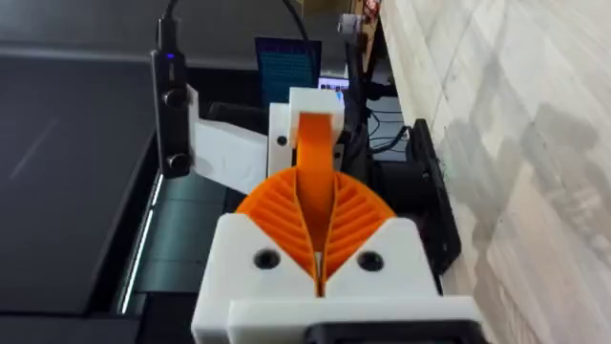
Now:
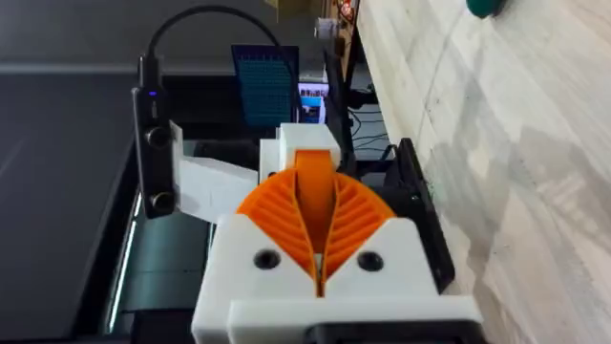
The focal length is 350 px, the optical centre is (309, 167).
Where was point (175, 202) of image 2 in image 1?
[190, 163]
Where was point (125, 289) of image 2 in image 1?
[139, 272]
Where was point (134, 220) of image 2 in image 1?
[151, 209]
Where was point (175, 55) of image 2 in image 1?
[199, 47]
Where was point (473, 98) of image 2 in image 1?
[489, 71]
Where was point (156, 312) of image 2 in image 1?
[166, 294]
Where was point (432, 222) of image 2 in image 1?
[442, 198]
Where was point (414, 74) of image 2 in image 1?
[433, 54]
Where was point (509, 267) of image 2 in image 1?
[516, 237]
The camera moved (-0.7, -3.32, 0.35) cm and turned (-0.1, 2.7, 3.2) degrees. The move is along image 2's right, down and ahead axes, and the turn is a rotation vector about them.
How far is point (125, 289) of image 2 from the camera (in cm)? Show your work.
Match in image 1: (139, 272)
Lens distortion: small
Corrected for the turn = (139, 272) rotated by (0.1, -2.7, -3.2) degrees = (125, 284)
Parallax in y = 284 − 289 = -5 px, too small to triangulate
Estimated depth ≈ 248.5 cm
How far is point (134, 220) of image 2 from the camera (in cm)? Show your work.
Match in image 1: (151, 209)
Lens distortion: small
Corrected for the turn = (151, 209) rotated by (0.1, -2.7, -3.2) degrees = (133, 219)
Parallax in x = 133 − 134 = -1 px, too small to triangulate
Estimated depth ≈ 256.5 cm
